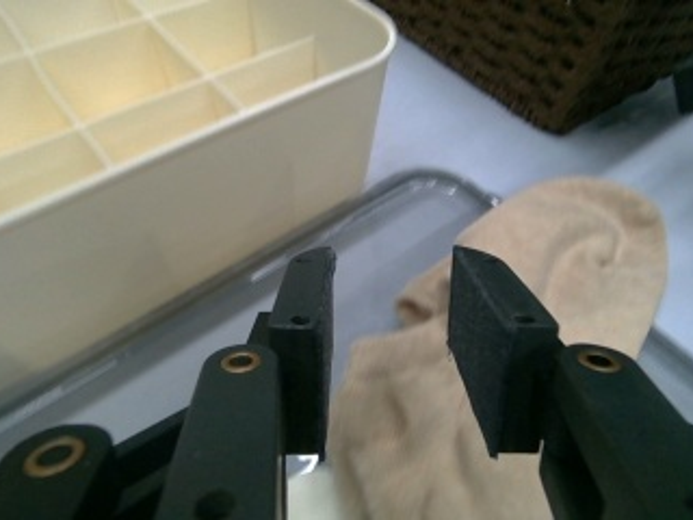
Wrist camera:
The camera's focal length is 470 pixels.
Prompt: Find the distance between the spot at (178, 332) and the spot at (202, 248).
(1) 0.036 meters
(2) 0.020 meters
Response: (1)

Prompt: How far does the spot at (9, 217) lie from the point of view of this shot?
(1) 0.426 meters
(2) 0.121 meters
(3) 0.280 meters
(4) 0.184 meters
Response: (2)

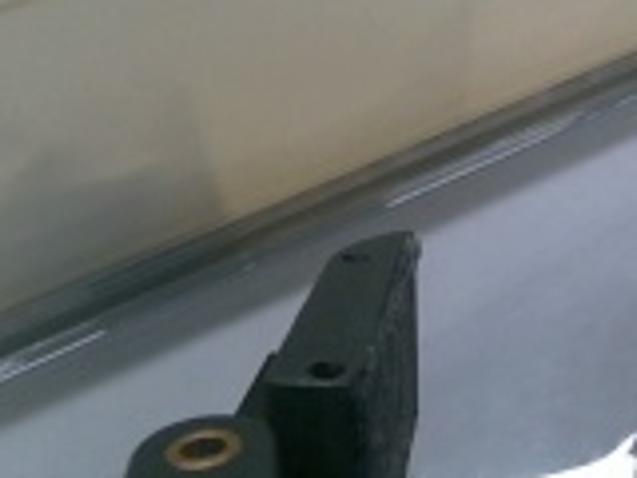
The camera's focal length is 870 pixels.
Prompt: Find the distance between the spot at (5, 468) and the spot at (133, 1).
(1) 0.089 meters
(2) 0.052 meters
(3) 0.018 meters
(4) 0.030 meters
Response: (1)

Prompt: How far does the spot at (615, 340) lie from the point of view of this shot?
(1) 0.324 meters
(2) 0.168 meters
Response: (2)

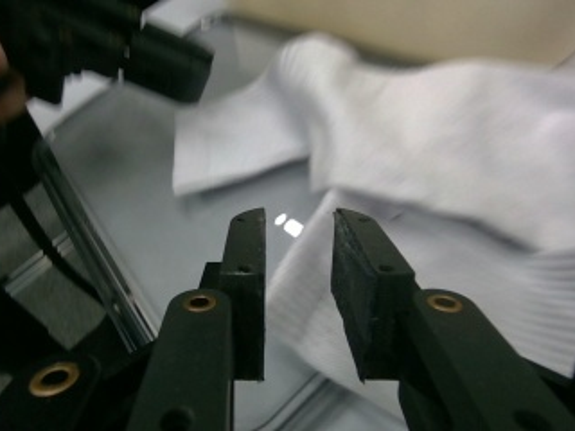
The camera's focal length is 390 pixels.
Prompt: Find the distance between the spot at (266, 202) and the spot at (36, 88).
(1) 0.411 meters
(2) 0.126 meters
(3) 0.187 meters
(4) 0.277 meters
Response: (2)

Prompt: How far does the spot at (212, 316) lie from the point of view of this shot?
(1) 0.065 meters
(2) 0.009 meters
(3) 0.034 meters
(4) 0.018 meters
Response: (1)

